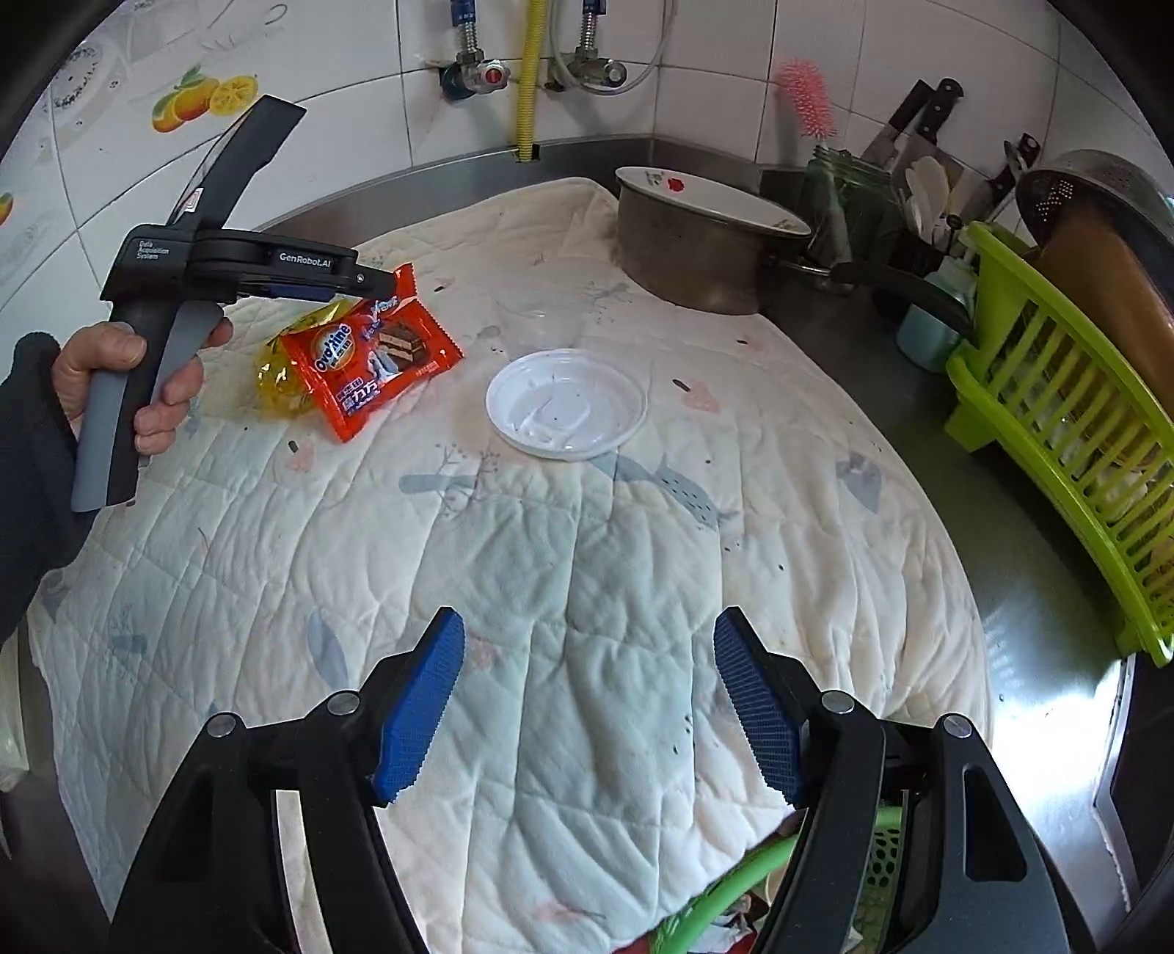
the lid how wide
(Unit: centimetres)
10.2cm.
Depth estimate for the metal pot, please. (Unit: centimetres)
31.0cm.
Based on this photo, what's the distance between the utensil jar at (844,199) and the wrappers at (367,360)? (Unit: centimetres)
49.6cm.
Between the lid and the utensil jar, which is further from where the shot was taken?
The utensil jar.
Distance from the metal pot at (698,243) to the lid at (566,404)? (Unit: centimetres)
17.8cm.
